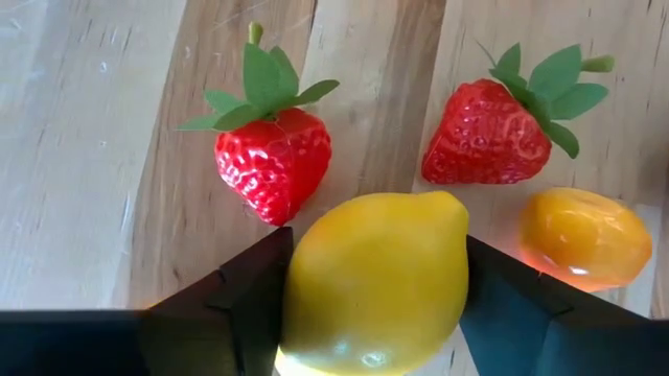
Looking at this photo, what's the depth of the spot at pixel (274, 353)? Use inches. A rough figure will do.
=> Roughly 3 inches from the viewpoint.
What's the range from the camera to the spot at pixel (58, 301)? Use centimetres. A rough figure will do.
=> It's 10 centimetres away.
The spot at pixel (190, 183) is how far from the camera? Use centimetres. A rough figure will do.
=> It's roughly 11 centimetres from the lens.
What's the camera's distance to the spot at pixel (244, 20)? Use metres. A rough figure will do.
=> Looks like 0.11 metres.
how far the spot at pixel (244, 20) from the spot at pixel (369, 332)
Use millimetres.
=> I'd say 103 millimetres.
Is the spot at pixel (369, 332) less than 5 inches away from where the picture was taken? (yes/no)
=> yes
